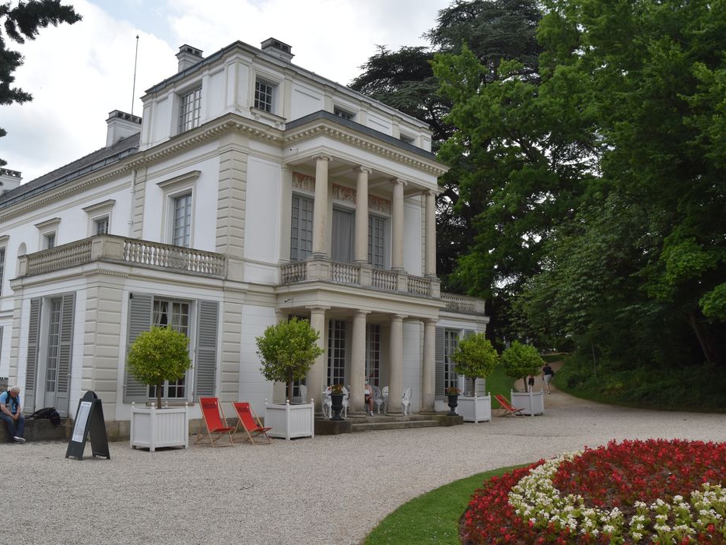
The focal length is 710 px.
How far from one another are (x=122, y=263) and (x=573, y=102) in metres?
19.2

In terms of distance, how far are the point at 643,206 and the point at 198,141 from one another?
15.2 meters

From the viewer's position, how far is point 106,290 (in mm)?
16834

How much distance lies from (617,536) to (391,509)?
3187mm

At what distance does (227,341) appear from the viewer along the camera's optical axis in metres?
19.4

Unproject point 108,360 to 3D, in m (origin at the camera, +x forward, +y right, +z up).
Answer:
(16.82, -6.11, -2.10)

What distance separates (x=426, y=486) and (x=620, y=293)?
17438mm

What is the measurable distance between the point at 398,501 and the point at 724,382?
68.0 feet

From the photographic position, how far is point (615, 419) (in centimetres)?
2190

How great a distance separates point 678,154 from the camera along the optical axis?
71.0ft

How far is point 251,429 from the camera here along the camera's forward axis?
54.6 feet

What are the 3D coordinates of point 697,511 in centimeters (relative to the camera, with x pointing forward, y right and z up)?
(651, 306, -219)

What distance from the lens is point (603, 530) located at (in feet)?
20.7

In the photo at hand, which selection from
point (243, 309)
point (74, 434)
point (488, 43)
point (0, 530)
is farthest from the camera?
point (488, 43)

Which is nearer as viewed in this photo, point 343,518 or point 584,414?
point 343,518

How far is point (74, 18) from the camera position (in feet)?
36.9

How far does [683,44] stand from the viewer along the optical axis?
22.0m

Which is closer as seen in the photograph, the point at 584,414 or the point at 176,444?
the point at 176,444

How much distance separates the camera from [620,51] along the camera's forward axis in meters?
22.9

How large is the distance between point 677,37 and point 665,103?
2.37 metres

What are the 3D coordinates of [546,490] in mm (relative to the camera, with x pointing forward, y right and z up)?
(7535, 1951, -2321)

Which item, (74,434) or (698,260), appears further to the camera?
(698,260)

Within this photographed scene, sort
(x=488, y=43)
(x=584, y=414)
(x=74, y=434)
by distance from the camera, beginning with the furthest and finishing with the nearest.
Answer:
(x=488, y=43)
(x=584, y=414)
(x=74, y=434)
